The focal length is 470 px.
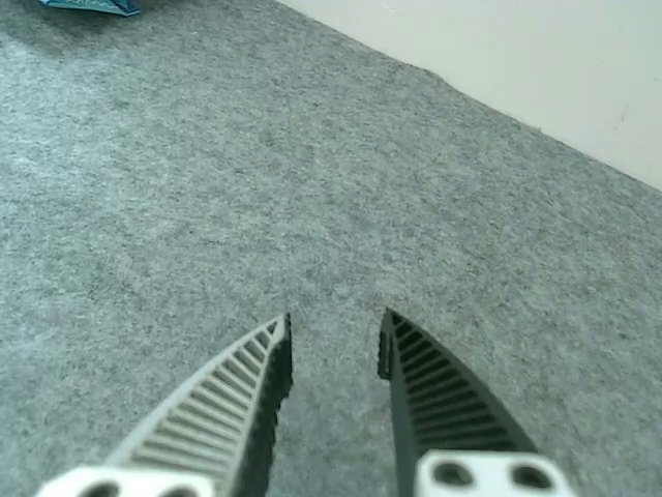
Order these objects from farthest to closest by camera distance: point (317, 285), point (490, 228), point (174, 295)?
1. point (490, 228)
2. point (317, 285)
3. point (174, 295)

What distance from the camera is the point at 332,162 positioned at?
12.31 inches

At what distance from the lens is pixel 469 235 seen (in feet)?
0.99

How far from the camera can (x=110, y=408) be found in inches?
7.11

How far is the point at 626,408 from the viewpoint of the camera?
246 mm

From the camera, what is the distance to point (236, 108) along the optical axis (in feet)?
1.06

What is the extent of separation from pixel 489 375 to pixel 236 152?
0.642ft

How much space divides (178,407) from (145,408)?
10.4cm

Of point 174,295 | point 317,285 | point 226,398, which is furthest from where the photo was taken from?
point 317,285

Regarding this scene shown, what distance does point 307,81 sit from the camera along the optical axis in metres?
0.37

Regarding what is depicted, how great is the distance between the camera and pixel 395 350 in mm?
115

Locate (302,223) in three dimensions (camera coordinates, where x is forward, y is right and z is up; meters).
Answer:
(0.269, -0.015, 0.015)

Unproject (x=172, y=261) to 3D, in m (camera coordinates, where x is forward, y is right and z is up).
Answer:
(0.230, -0.077, -0.006)

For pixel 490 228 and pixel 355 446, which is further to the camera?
pixel 490 228

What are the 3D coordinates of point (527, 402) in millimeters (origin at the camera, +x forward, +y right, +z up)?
(233, 98, -76)

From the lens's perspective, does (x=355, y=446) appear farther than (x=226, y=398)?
Yes

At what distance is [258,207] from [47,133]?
0.12 m

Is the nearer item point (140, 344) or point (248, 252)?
point (140, 344)

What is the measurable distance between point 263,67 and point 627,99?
0.29m

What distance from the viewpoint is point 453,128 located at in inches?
15.04

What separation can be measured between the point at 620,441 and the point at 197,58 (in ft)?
1.18

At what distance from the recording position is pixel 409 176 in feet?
1.07

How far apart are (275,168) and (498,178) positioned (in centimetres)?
17.1
